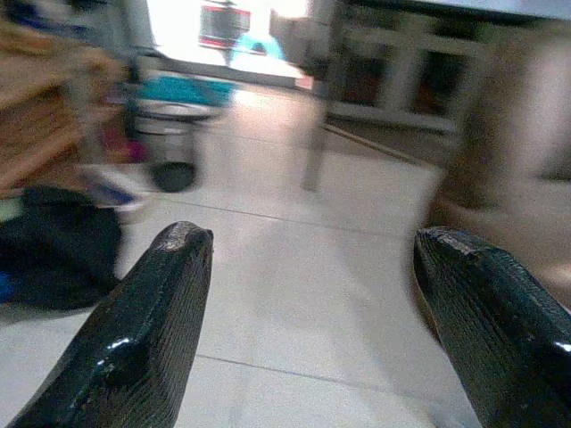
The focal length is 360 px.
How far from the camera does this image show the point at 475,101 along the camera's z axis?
32.04 inches

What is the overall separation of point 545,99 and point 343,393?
2.658 ft

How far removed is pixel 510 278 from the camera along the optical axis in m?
0.067

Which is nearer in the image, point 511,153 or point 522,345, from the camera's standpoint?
point 522,345

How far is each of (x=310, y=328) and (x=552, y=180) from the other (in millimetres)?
731

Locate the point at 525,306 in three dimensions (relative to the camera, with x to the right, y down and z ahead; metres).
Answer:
(0.041, 0.016, 0.061)

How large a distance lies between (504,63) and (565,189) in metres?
0.353

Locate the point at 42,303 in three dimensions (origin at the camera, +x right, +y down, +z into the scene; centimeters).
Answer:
(-56.4, 21.8, 85.1)

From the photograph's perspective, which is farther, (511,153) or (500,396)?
(511,153)

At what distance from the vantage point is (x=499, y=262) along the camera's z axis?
7.1 centimetres

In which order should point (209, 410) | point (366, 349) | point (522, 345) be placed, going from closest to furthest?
point (522, 345) < point (209, 410) < point (366, 349)

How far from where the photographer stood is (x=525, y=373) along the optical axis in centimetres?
6.0

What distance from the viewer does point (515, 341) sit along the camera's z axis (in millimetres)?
62

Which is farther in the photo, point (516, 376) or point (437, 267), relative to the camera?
point (437, 267)

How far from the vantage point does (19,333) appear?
0.828 metres

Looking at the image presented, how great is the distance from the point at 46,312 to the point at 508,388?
1026 millimetres

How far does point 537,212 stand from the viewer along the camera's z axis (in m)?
0.824

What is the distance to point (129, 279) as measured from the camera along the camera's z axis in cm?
6.8

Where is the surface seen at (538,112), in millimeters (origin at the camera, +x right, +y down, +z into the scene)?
(563, -216, 801)

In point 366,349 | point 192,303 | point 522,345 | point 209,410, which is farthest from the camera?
point 366,349

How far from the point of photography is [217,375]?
31.75 inches

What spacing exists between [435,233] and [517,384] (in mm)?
37

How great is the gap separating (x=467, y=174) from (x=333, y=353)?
0.524m
